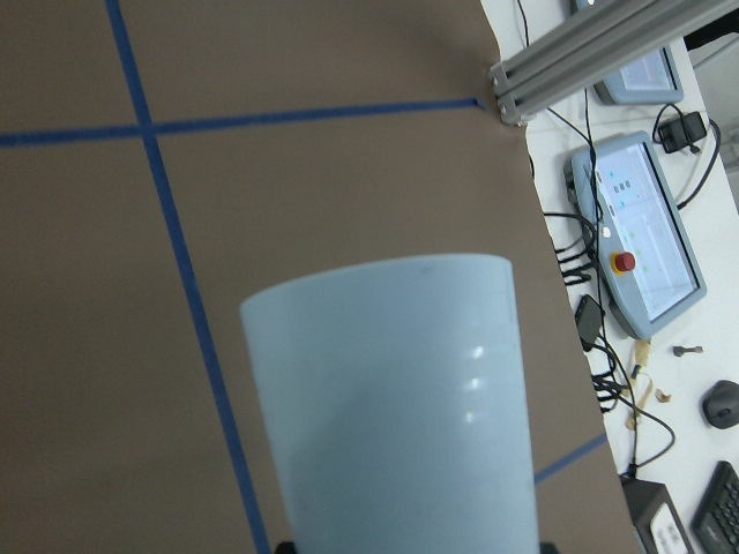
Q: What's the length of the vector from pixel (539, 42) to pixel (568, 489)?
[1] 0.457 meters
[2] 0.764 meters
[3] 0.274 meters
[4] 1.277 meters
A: 1
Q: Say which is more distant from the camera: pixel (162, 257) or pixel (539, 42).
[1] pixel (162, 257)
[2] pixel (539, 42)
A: 2
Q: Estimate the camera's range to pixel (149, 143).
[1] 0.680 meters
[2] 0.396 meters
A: 2
